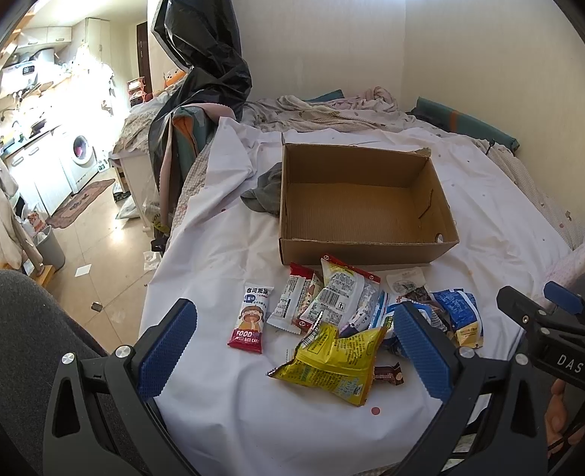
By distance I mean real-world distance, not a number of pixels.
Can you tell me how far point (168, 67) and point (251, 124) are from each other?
86.7cm

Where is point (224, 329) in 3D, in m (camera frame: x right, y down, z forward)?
(-0.088, 0.119, 0.278)

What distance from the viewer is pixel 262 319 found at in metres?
0.282

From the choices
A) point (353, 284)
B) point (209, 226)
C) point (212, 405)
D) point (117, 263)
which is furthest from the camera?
point (117, 263)

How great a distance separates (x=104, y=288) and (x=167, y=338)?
1195 mm

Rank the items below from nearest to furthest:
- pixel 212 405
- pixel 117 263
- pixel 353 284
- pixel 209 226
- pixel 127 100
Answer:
pixel 212 405
pixel 353 284
pixel 209 226
pixel 117 263
pixel 127 100

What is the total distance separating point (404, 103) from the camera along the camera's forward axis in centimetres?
161.1

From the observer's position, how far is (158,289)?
326mm

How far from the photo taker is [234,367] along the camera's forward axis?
219mm

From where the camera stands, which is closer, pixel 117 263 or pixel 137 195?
pixel 137 195

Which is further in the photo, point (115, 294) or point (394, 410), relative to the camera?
point (115, 294)

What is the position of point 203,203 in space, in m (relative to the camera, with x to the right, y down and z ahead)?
(-0.186, -0.072, 0.459)

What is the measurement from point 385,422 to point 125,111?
391.1cm

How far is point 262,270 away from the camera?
14.05 inches

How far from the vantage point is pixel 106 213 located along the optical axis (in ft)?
4.395

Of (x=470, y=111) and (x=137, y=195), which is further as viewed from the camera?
(x=470, y=111)

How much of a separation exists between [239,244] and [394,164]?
0.324 metres

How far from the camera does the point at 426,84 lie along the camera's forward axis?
1288 mm

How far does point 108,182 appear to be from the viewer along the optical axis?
1756 millimetres

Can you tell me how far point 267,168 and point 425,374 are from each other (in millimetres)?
635

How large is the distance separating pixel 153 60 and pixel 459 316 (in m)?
2.089

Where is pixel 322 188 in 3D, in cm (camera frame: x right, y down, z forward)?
(5.9, -9.8, 45.1)

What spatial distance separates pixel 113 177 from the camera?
5.923 ft
